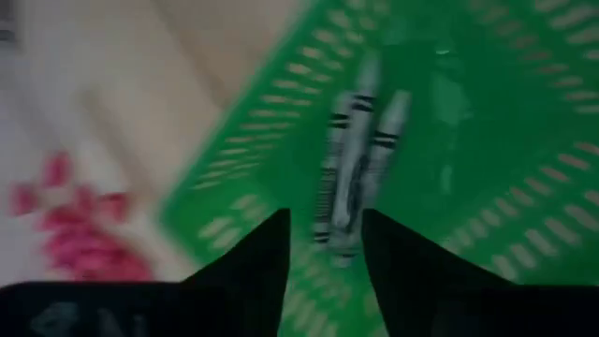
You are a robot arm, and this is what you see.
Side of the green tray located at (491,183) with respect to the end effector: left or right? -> right
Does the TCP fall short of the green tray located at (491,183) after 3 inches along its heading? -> No
